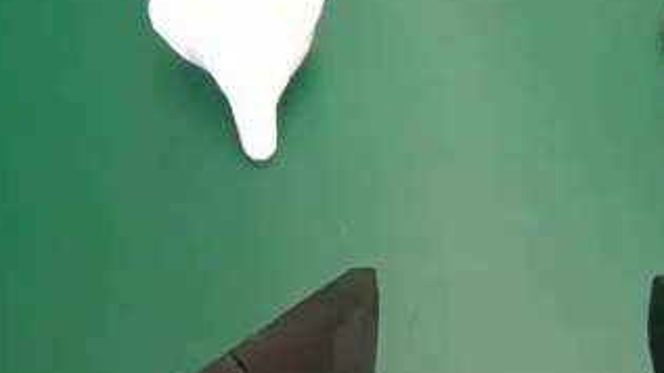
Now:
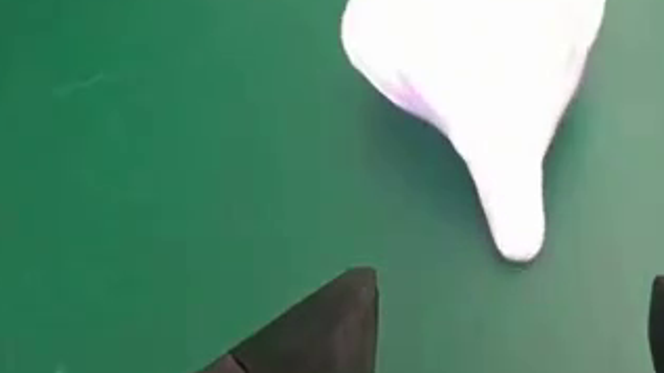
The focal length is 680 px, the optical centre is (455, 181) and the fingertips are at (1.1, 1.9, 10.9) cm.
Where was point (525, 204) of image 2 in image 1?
[264, 123]
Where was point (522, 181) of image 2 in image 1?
[263, 109]
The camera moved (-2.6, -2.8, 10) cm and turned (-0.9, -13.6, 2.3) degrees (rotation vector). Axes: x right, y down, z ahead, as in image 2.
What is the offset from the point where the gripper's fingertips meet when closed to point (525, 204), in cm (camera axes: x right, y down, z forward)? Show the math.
Match in image 1: (264, 123)
Lens distortion: small
Without the rotation = (264, 123) rotated by (0.9, 13.6, -2.3) degrees = (428, 119)
Disparity in x = 428 − 525 = -97 px
Pixels from centre = 428 − 455 = -27 px
Depth = (focal length × move right − pixels from centre × move ahead) ÷ disparity = (680 × (-2.6) − (-27) × 10) ÷ (-97) = (-1768 − (-270)) ÷ (-97) = -1498 ÷ (-97) = 15.4 cm
Right of the camera = (x − centre x) × depth ÷ focal length = (525 − 455) × 15.4 ÷ 680 = 1.6 cm
Down from the camera = (y − centre y) × depth ÷ focal length = (204 − 181) × 15.4 ÷ 680 = 0.5 cm
From the fingertips = (right, down, depth) − fingertips = (1.6, 0.5, 15.4) − (1.1, 1.9, 10.9) = (0.5, -1.4, 4.5) cm
Between the fingers? no
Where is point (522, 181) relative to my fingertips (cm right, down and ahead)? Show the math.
Match in image 1: (263, 109)
Lens distortion: small
Without the rotation = (263, 109) rotated by (0.9, 13.6, -2.3) degrees = (426, 105)
Disparity in x = 426 − 522 = -96 px
Pixels from centre = 426 − 455 = -29 px
Depth = (focal length × move right − pixels from centre × move ahead) ÷ disparity = (680 × (-2.6) − (-29) × 10) ÷ (-96) = (-1768 − (-290)) ÷ (-96) = -1478 ÷ (-96) = 15.4 cm
Right of the camera = (x − centre x) × depth ÷ focal length = (522 − 455) × 15.4 ÷ 680 = 1.5 cm
Down from the camera = (y − centre y) × depth ÷ focal length = (181 − 181) × 15.4 ÷ 680 = 0.0 cm
From the fingertips = (right, down, depth) − fingertips = (1.5, 0.0, 15.4) − (1.1, 1.9, 10.9) = (0.4, -1.9, 4.5) cm
Between the fingers? no
